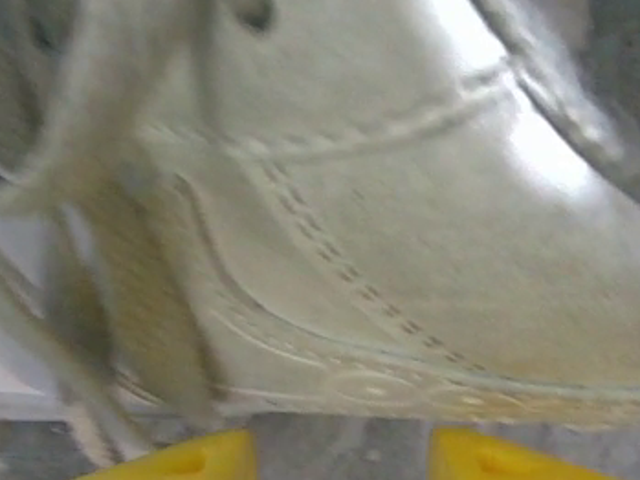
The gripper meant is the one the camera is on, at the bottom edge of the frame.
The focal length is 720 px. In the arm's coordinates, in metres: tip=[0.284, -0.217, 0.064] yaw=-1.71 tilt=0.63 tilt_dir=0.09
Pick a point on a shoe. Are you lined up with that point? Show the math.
Shoe: pixel (459, 90)
Spot straight below the gripper: (384, 421)
Offset right in the picture ≈ 0.016 m
Offset up in the picture ≈ 0.035 m
Picture right, in the arm's axes = (cos(yaw), sin(yaw)) = (cos(-1.71), sin(-1.71)) = (-0.139, -0.990)
Picture up, in the arm's axes = (-sin(yaw), cos(yaw)) = (0.990, -0.139)
Move = offset right * picture right + offset up * picture up = 0.016 * (-0.139, -0.990) + 0.035 * (0.990, -0.139) = (0.032, -0.021) m
New position = tip + move = (0.284, -0.217) + (0.032, -0.021) = (0.316, -0.238) m
Distance to move = sqrt(0.032^2 + (-0.021)^2) = 0.038 m
Lined up (within 0.02 m)? 0.038 >= 0.02, so no
